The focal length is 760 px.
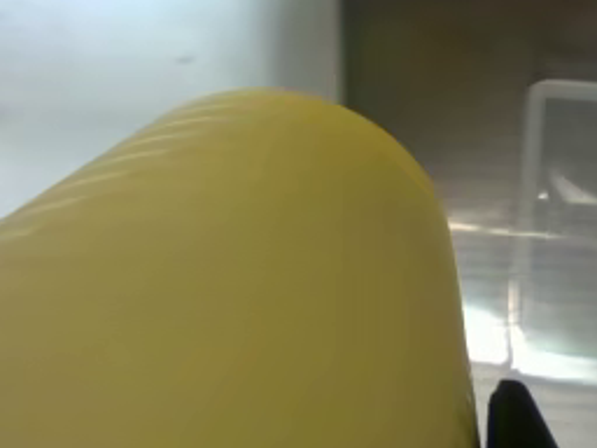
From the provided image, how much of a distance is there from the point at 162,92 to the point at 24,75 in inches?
1.32

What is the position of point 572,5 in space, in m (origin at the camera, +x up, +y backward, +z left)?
(0.044, -0.144, -0.055)

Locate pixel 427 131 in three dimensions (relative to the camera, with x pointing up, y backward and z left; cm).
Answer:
(2.0, -16.3, -2.8)

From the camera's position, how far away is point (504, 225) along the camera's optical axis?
0.17 meters

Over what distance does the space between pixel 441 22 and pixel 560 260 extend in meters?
0.06

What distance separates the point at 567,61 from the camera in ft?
0.48

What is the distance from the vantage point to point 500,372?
180 mm

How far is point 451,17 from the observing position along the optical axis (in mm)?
152

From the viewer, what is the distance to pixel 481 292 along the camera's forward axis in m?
0.17

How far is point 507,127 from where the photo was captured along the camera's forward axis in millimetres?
157

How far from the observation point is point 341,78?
0.16 m

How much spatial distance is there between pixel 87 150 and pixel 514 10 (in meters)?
0.10

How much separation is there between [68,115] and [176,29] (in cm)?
3.5

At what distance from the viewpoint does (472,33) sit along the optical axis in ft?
0.50

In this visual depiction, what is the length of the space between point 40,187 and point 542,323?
124mm

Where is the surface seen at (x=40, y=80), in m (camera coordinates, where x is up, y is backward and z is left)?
(0.033, -0.187, 0.057)

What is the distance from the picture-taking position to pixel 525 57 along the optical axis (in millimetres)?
150
